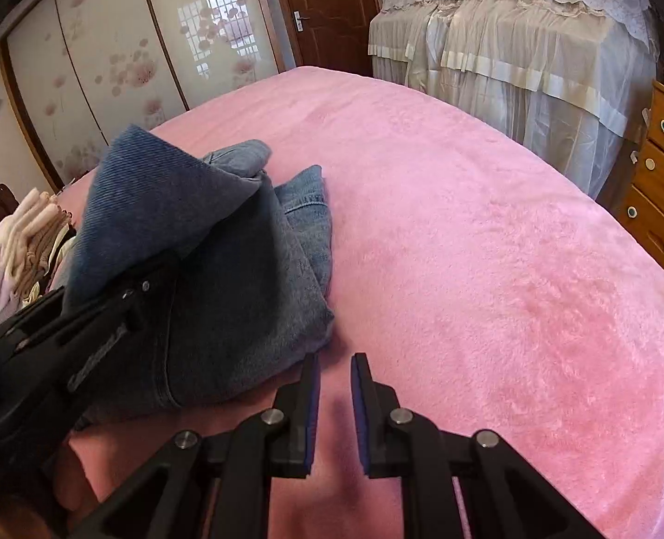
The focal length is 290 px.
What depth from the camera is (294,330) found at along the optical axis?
13.5 centimetres

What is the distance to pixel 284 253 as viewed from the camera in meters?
0.162

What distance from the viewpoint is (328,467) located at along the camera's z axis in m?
0.114

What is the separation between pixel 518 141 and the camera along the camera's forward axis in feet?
2.460

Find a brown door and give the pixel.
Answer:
(328,9)

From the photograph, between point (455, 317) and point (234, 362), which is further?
point (455, 317)

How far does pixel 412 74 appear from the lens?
1079mm

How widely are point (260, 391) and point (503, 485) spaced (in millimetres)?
130

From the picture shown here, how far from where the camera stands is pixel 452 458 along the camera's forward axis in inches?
2.28

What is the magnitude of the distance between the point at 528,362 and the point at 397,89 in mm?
570

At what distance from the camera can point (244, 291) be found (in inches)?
6.02

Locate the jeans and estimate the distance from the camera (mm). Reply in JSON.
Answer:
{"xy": [240, 269], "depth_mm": 159}

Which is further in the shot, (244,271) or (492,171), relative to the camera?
(492,171)

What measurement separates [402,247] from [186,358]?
16.0cm

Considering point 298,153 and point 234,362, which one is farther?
point 298,153

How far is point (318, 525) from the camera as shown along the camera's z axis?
0.306 feet

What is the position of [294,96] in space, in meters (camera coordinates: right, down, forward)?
(-0.095, -0.441, 0.624)

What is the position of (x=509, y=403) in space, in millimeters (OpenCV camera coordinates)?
(93, 69, 115)

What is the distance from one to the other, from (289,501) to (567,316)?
0.641 feet
